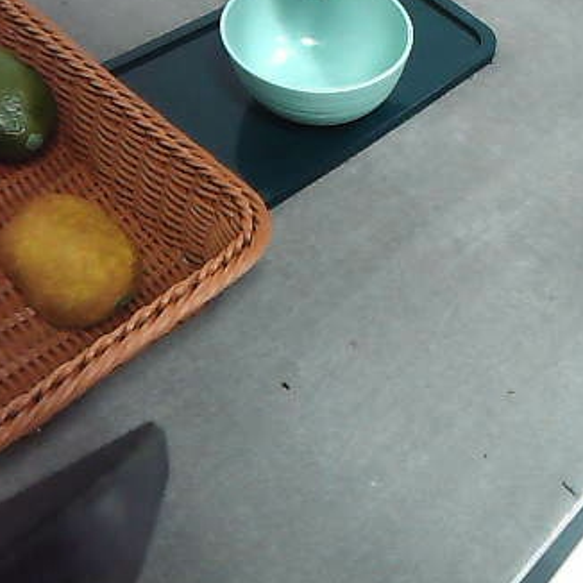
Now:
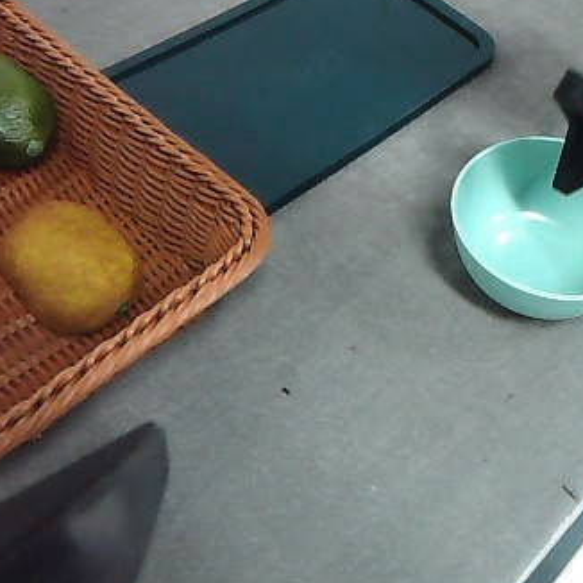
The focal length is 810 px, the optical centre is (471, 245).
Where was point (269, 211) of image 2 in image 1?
[269, 206]
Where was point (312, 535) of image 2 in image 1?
[311, 530]
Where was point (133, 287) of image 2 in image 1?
[132, 281]
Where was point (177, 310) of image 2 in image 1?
[177, 304]
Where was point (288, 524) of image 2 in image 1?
[288, 520]
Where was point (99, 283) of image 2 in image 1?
[98, 277]
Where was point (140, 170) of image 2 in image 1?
[140, 164]
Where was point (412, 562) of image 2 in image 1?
[411, 558]
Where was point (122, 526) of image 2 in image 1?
on the gripper
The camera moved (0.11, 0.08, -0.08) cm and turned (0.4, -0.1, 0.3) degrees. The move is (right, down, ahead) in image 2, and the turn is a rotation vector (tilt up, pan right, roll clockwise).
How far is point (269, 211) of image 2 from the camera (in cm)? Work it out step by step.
Same point in image 1: (269, 206)
Lens distortion: small
Corrected for the turn = (269, 206) rotated by (-0.4, 0.1, -0.3) degrees = (270, 213)
Shift in y = 213 - 211 = 2 px, too small to triangulate
Estimated depth ~ 50.1 cm
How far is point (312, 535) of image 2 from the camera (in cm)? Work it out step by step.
Same point in image 1: (311, 530)
Lens distortion: small
Corrected for the turn = (311, 530) rotated by (-0.4, 0.1, -0.3) degrees = (314, 537)
Shift in x = 314 - 312 = 2 px, too small to triangulate
Estimated depth ~ 39.1 cm
